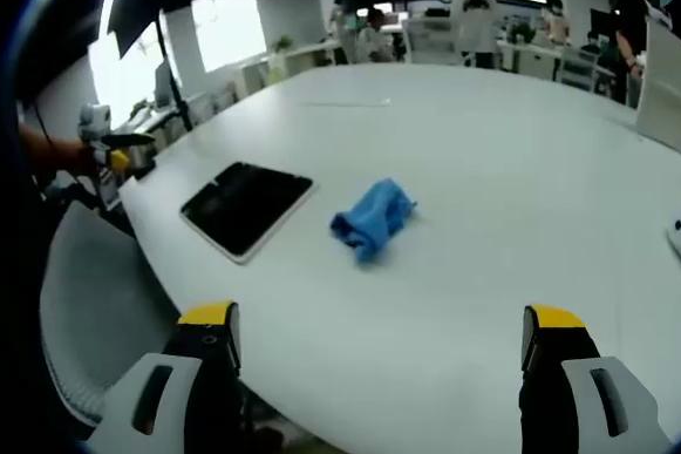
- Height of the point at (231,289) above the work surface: 0.0 cm.
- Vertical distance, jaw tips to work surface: 7.8 cm.
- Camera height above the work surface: 20.2 cm.
